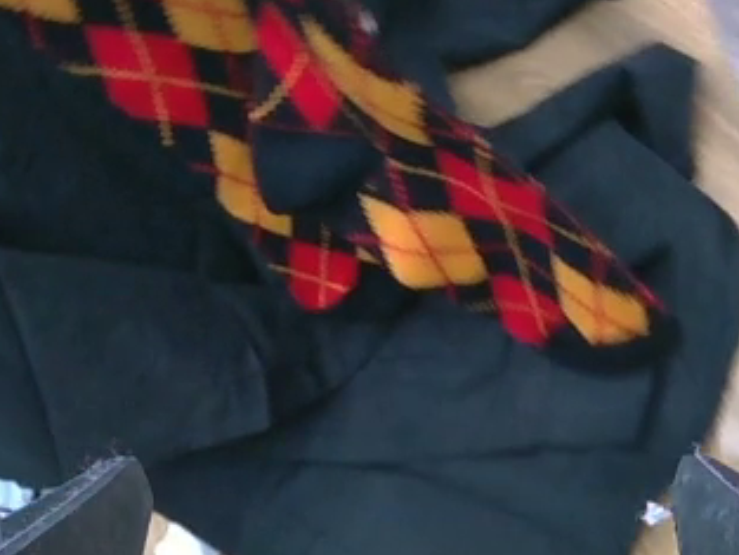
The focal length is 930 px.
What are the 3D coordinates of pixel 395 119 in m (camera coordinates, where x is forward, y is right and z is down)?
(0.289, 0.008, -0.048)

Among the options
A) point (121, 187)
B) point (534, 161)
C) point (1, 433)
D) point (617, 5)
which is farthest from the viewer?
point (617, 5)

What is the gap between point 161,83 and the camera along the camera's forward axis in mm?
374

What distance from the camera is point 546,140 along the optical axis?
1.753ft

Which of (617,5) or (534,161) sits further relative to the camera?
(617,5)

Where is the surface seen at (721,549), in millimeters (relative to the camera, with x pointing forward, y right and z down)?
(119, 47, 36)

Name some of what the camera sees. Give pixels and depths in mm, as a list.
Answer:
- socks (367, 187): 322 mm
- black cloth (390, 518): 468 mm

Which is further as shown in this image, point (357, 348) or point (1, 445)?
point (357, 348)

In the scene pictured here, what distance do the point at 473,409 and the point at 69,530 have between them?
0.358 m

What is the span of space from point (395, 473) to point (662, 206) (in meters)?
0.193

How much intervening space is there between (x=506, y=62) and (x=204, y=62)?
1.036ft

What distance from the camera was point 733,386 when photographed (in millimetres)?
410

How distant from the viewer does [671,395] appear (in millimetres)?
412

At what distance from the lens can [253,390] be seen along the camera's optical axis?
1.457 feet

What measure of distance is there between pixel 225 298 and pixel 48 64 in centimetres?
12.9

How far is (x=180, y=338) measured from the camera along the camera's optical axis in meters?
0.418

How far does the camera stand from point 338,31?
0.265 m

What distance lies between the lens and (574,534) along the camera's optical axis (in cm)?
40.2
